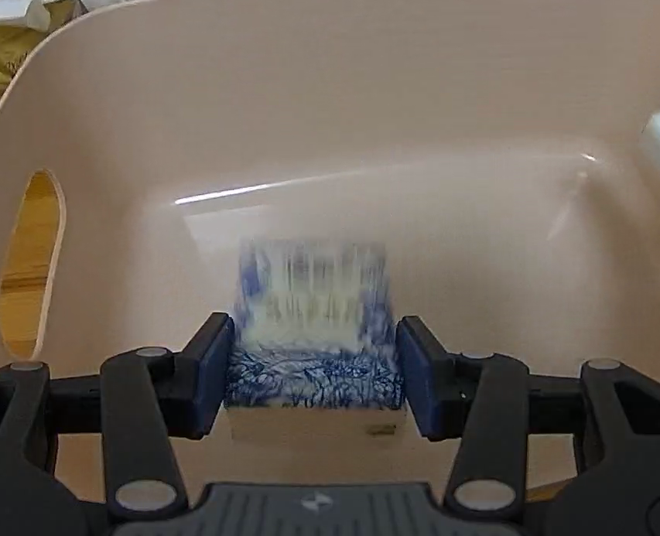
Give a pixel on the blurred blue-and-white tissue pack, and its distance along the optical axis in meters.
(312, 304), 0.146 m
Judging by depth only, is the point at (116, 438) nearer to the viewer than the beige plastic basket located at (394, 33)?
Yes.
